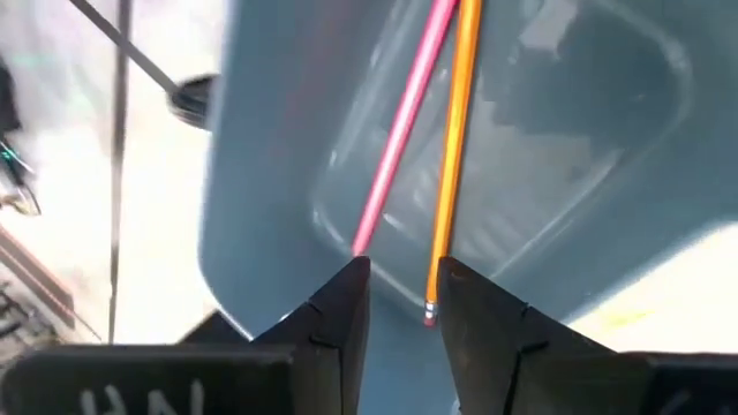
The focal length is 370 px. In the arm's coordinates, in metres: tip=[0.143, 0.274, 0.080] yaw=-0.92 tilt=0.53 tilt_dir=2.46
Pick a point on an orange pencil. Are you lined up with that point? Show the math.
Orange pencil: at (456, 138)
Spot straight below the gripper: (482, 182)
Offset right in the picture ~ -0.013 m
Offset up in the picture ~ 0.021 m
Picture right, in the arm's axes = (cos(yaw), sin(yaw)) = (cos(-0.92), sin(-0.92)) = (0.606, -0.796)
Picture up, in the arm's axes = (-sin(yaw), cos(yaw)) = (0.796, 0.606)
Move = offset right * picture right + offset up * picture up = -0.013 * (0.606, -0.796) + 0.021 * (0.796, 0.606) = (0.009, 0.023) m
New position = tip + move = (0.143, 0.274) + (0.009, 0.023) = (0.152, 0.297) m
Distance to move = sqrt(0.009**2 + 0.023**2) = 0.025 m
Lined up (within 0.02 m)? 0.025 >= 0.02, so no
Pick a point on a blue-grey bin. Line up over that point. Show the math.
Blue-grey bin: at (554, 138)
Spot straight below the gripper: (482, 182)
Offset right in the picture ~ 0.027 m
Offset up in the picture ~ 0.025 m
Picture right, in the arm's axes = (cos(yaw), sin(yaw)) = (cos(-0.92), sin(-0.92)) = (0.606, -0.796)
Picture up, in the arm's axes = (-sin(yaw), cos(yaw)) = (0.796, 0.606)
Move = offset right * picture right + offset up * picture up = 0.027 * (0.606, -0.796) + 0.025 * (0.796, 0.606) = (0.036, -0.006) m
New position = tip + move = (0.143, 0.274) + (0.036, -0.006) = (0.179, 0.268) m
Distance to move = sqrt(0.036**2 + (-0.006)**2) = 0.036 m
Lined up before moving (within 0.02 m)? 0.036 >= 0.02, so no
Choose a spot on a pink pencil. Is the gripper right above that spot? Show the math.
Pink pencil: at (404, 115)
Spot straight below the gripper: (482, 182)
Offset right in the picture ~ -0.037 m
Offset up in the picture ~ 0.028 m
Picture right, in the arm's axes = (cos(yaw), sin(yaw)) = (cos(-0.92), sin(-0.92)) = (0.606, -0.796)
Picture up, in the arm's axes = (-sin(yaw), cos(yaw)) = (0.796, 0.606)
Move = offset right * picture right + offset up * picture up = -0.037 * (0.606, -0.796) + 0.028 * (0.796, 0.606) = (0.000, 0.046) m
New position = tip + move = (0.143, 0.274) + (0.000, 0.046) = (0.143, 0.320) m
Distance to move = sqrt(0.000**2 + 0.046**2) = 0.046 m
Lined up (within 0.02 m)? 0.046 >= 0.02, so no
